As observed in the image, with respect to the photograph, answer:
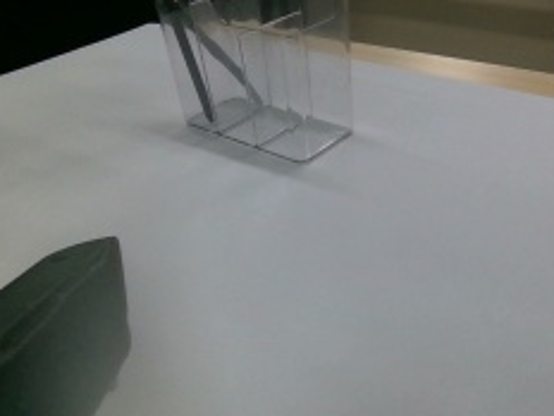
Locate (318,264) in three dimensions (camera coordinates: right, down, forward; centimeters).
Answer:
(2.1, 2.8, 26.0)

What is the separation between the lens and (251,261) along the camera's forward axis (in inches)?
10.54

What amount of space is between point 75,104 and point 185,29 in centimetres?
17.4

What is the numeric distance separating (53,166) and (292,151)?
173mm

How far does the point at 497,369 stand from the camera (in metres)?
0.194

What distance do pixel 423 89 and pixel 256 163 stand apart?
0.164 metres

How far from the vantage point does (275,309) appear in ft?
0.780

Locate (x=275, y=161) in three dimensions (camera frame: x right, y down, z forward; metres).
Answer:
(0.000, -0.031, 0.350)

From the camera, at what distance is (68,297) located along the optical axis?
73mm

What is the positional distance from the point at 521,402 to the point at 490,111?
0.250 meters

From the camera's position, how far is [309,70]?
1.033 ft

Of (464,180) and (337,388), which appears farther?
(464,180)

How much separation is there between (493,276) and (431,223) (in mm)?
49

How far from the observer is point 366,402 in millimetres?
191

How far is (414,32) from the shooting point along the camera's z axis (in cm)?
156.6

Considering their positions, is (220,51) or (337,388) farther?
(220,51)

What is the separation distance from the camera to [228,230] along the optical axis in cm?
29.3

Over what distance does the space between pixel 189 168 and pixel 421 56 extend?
314 mm

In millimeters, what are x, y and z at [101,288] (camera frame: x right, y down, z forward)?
(-27, 12, 81)

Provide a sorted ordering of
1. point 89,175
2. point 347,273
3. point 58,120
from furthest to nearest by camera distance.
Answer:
point 58,120 → point 89,175 → point 347,273

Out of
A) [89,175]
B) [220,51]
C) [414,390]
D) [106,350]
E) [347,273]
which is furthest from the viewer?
[89,175]

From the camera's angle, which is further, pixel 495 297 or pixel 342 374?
pixel 495 297

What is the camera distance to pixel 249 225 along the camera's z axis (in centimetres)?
29.4
